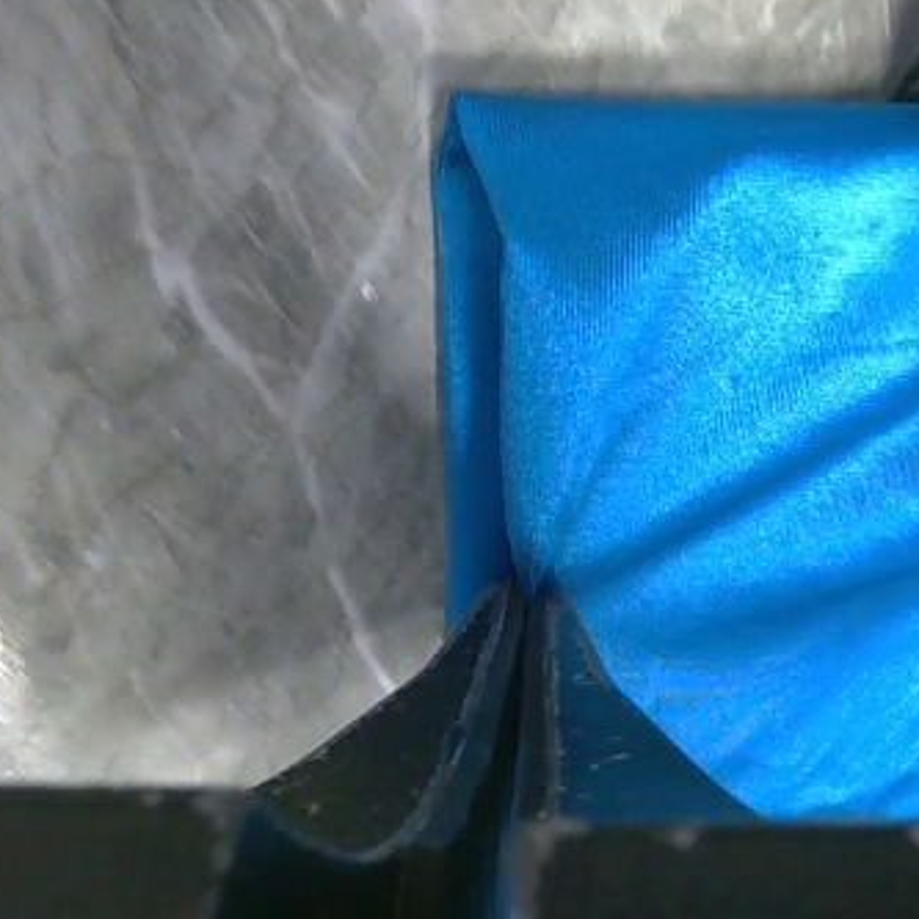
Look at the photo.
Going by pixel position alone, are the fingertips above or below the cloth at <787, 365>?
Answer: Below.
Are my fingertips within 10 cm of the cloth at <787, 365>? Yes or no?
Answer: Yes.
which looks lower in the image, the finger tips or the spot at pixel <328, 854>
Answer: The spot at pixel <328, 854>.
